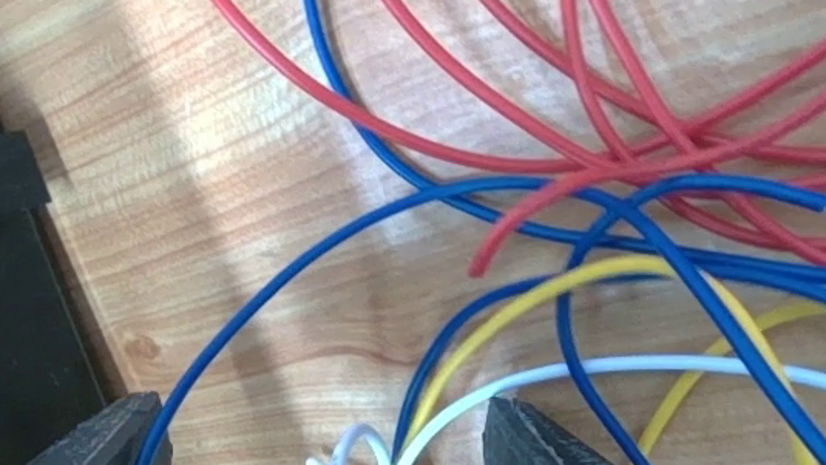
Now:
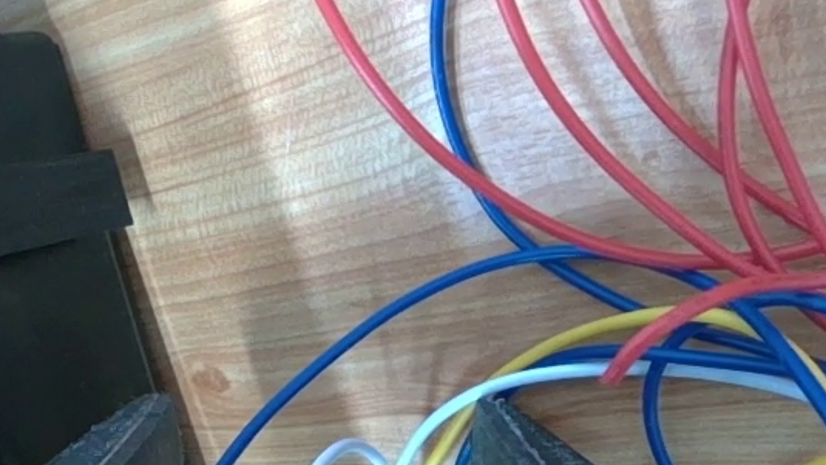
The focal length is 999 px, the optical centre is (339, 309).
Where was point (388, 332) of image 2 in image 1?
[301, 279]
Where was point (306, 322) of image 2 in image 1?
[223, 278]
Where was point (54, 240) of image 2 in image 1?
out of view
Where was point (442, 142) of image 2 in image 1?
[325, 85]
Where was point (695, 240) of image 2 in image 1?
[559, 146]
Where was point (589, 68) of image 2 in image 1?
out of view
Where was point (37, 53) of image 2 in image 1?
out of view
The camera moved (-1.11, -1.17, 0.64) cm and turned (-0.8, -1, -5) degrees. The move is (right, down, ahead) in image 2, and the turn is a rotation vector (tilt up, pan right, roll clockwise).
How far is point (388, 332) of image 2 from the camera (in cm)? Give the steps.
In image 1: (301, 279)
Lens distortion: small
With the camera's turn undone = (301, 279) rotated by (0.8, 1, 5) degrees = (322, 263)
Disparity in y = 263 − 332 = -69 px
Pixels from centre = 263 − 309 = -46 px
Depth = (focal length × move down − pixels from centre × move ahead) / disparity = (999 × (-1.17) − (-46) × 0.64) / (-69) = (-1168.83 − (-29.44)) / (-69) = -1139.39 / (-69) = 16.5 cm
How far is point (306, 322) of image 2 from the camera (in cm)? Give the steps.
In image 1: (223, 278)
Lens distortion: small
With the camera's turn undone = (223, 278) rotated by (0.8, 1, 5) degrees = (244, 255)
Disparity in y = 255 − 322 = -67 px
Pixels from centre = 255 − 309 = -54 px
Depth = (focal length × move down − pixels from centre × move ahead) / disparity = (999 × (-1.17) − (-54) × 0.64) / (-67) = (-1168.83 − (-34.56)) / (-67) = -1134.27 / (-67) = 16.9 cm
